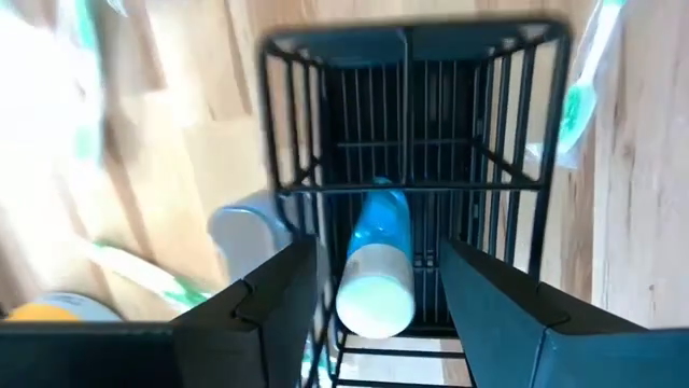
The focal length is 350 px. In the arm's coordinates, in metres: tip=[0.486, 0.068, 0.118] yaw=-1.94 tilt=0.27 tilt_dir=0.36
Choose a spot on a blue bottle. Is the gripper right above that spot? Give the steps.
Blue bottle: pixel (379, 224)
Going straight down, the gripper lands at: (378, 258)
Gap right in the image ≈ -0.003 m
Gap up in the image ≈ 0.007 m
Image right, in the arm's axes = (cos(yaw), sin(yaw)) = (cos(-1.94), sin(-1.94)) = (-0.361, -0.933)
Image up, in the arm's axes = (-sin(yaw), cos(yaw)) = (0.933, -0.361)
Move = gap right × image right + gap up × image up = -0.003 × (-0.361, -0.933) + 0.007 × (0.933, -0.361) = (0.008, 0.000) m
Target = tip + move = (0.486, 0.068) + (0.008, 0.000) = (0.494, 0.068) m
Distance to move = √(0.008² + 0.000²) = 0.008 m
Lined up (within 0.02 m)? 0.008 < 0.02, so yes
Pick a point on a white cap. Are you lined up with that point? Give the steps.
White cap: pixel (375, 293)
Going straight down, the gripper lands at: (378, 258)
Gap right in the image ≈ -0.001 m
Gap up in the image ≈ -0.007 m
Image right, in the arm's axes = (cos(yaw), sin(yaw)) = (cos(-1.94), sin(-1.94)) = (-0.361, -0.933)
Image up, in the arm's axes = (-sin(yaw), cos(yaw)) = (0.933, -0.361)
Move = gap right × image right + gap up × image up = -0.001 × (-0.361, -0.933) + (-0.007) × (0.933, -0.361) = (-0.006, 0.003) m
Target = tip + move = (0.486, 0.068) + (-0.006, 0.003) = (0.480, 0.071) m
Distance to move = √((-0.006)² + 0.003²) = 0.007 m
Lined up (within 0.02 m)? 0.007 < 0.02, so yes
